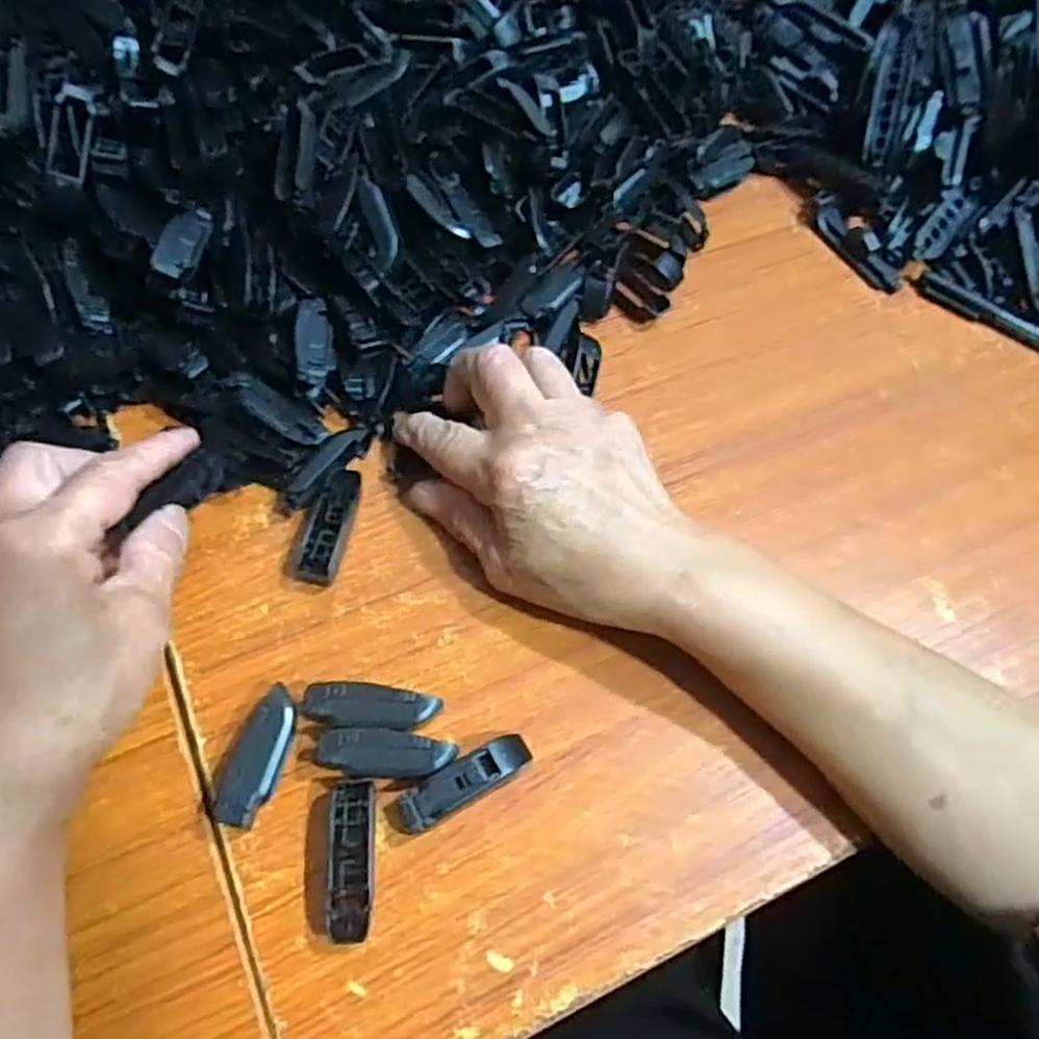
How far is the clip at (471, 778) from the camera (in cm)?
31.2
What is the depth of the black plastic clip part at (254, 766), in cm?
31.1
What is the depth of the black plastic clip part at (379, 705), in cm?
32.2
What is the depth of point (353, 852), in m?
0.290
